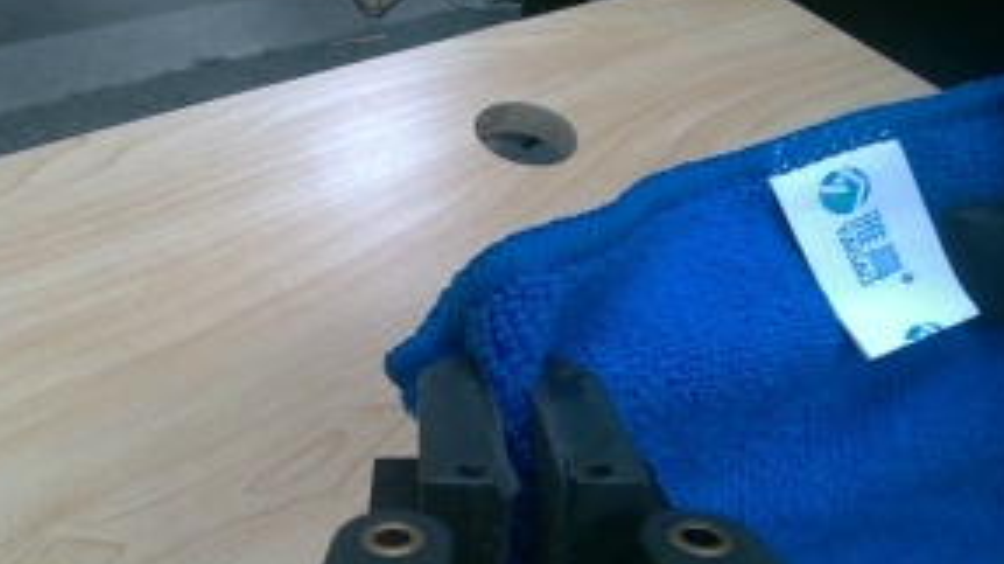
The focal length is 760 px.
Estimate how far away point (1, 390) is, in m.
0.242
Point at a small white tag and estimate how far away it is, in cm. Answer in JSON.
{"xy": [848, 197], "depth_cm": 12.8}
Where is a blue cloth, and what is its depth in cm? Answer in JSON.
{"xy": [883, 460], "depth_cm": 12.7}
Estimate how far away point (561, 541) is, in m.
0.077
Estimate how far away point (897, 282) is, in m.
0.128
